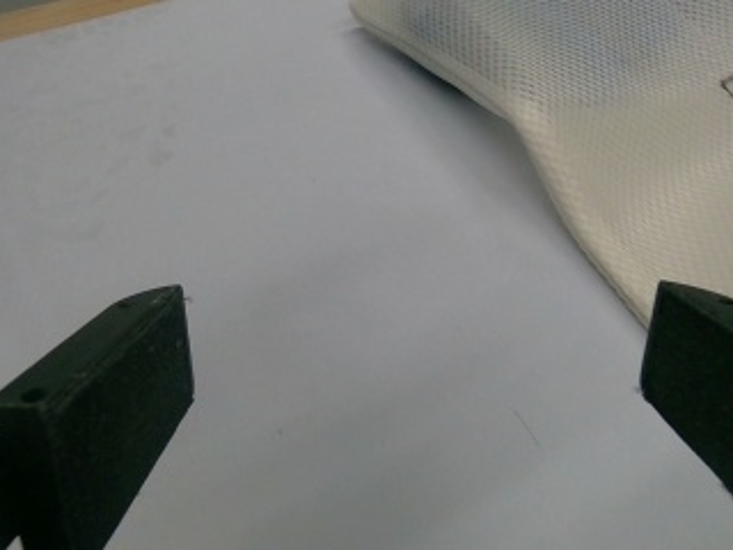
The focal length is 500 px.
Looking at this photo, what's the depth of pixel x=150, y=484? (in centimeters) 16.3 cm
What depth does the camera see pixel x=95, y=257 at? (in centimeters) 22.4 cm
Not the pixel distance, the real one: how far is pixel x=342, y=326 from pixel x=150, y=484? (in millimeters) 85 mm
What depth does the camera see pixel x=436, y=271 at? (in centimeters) 20.5 cm
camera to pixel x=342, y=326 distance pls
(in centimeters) 19.3 cm
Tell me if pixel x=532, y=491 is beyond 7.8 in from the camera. no
